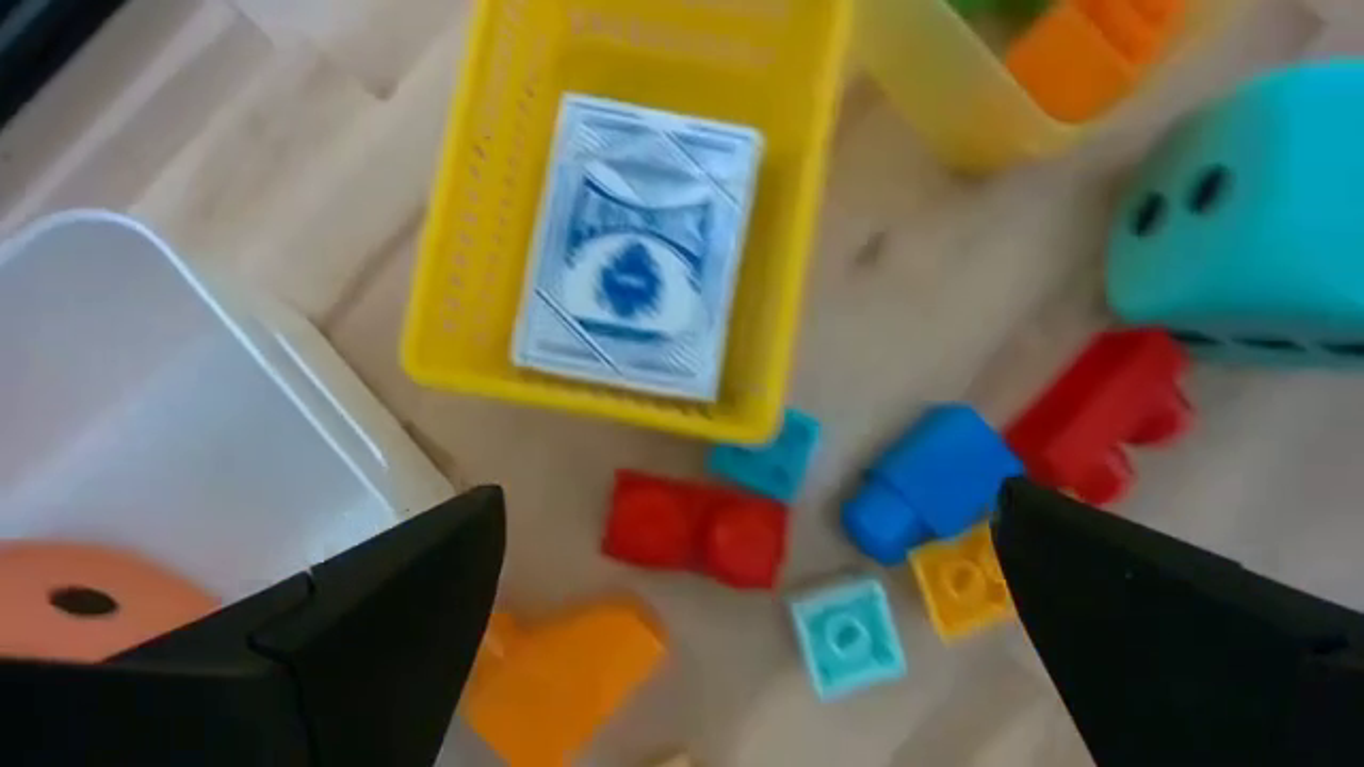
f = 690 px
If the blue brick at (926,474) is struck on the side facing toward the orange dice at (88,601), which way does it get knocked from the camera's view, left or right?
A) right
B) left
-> A
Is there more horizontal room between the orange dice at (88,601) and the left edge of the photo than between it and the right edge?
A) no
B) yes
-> A
